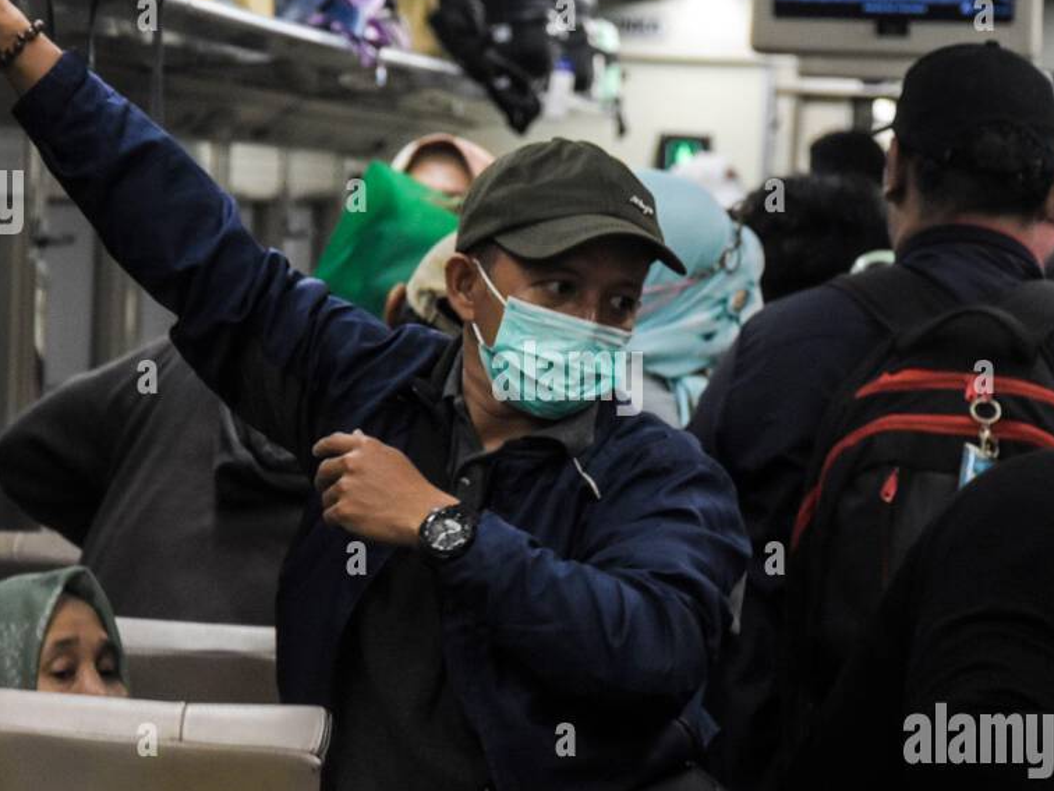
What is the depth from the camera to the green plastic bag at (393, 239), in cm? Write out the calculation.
Edges: (423, 184), (331, 292)
Actual size parallel to the image plane ≈ 22.4 cm
Size in pixels = sqrt((423 - 331)^2 + (292 - 184)^2) = 142 px
Focal length ≈ 2280 px
Distance = focal length * actual size / size in pixels = 2280 * 22.4 / 142 = 359.7 cm
